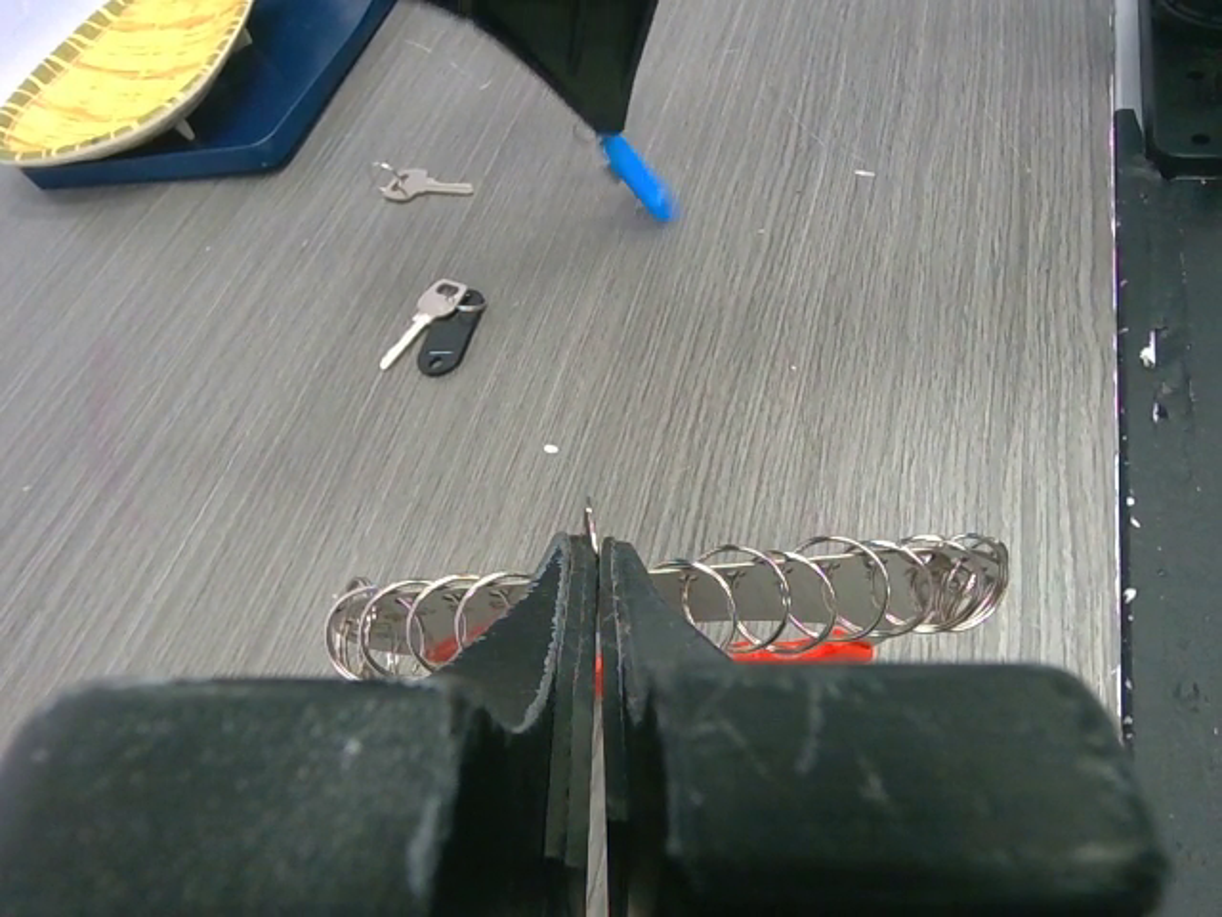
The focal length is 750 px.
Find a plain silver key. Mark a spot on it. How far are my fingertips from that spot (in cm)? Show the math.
Where the fingertips would meet: pixel (595, 554), depth ≈ 14.9 cm
Plain silver key: pixel (443, 297), depth ≈ 34.1 cm
Ahead = object depth - fingertip depth = 34.1 - 14.9 = 19.2 cm
Right of the fingertips ≈ -7.3 cm
Down from the fingertips ≈ -9.3 cm
Distance = sqrt(ahead^2 + right^2 + down^2) = sqrt(19.2^2 + (-7.3)^2 + (-9.3)^2) = 22.5 cm
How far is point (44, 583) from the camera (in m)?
0.307
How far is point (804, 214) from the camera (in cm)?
32.1
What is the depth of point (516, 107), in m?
0.413
